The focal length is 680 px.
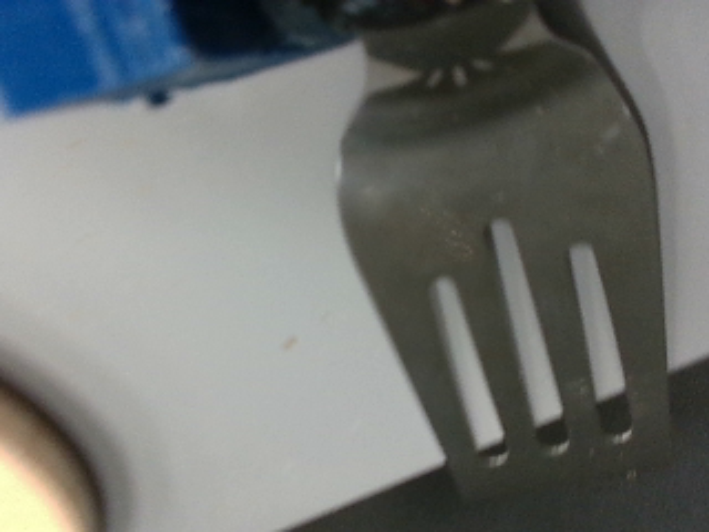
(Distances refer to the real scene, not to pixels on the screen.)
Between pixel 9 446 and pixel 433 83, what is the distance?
0.090m

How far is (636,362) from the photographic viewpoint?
11.5 centimetres

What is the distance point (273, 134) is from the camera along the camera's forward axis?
0.300ft

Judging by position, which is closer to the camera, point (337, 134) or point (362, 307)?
point (337, 134)

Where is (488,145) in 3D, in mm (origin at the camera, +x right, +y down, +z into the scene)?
(14, -14, 78)

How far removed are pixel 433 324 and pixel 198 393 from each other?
46 mm

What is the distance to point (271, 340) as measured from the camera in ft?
0.376

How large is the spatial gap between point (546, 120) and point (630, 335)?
0.159 ft

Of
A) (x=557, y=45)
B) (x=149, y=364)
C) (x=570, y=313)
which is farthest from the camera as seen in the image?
(x=149, y=364)

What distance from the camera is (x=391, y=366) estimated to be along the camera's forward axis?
11.7 centimetres

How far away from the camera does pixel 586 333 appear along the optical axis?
0.360 feet

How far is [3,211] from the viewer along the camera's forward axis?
0.330ft

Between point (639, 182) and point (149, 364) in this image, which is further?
point (149, 364)

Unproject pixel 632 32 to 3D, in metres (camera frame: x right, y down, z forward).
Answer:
(0.032, -0.028, 0.083)

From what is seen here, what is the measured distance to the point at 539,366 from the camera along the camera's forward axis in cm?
11.7

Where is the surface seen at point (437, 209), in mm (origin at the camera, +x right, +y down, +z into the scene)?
(9, -7, 83)

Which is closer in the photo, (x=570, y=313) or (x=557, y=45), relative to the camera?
(x=557, y=45)

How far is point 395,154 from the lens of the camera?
80 millimetres

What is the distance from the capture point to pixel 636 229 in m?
0.087

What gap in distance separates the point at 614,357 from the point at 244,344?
0.208 ft

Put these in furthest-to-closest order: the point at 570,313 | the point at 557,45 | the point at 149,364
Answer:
1. the point at 149,364
2. the point at 570,313
3. the point at 557,45

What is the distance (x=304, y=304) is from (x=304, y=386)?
0.063 feet

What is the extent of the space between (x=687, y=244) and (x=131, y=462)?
0.108 meters
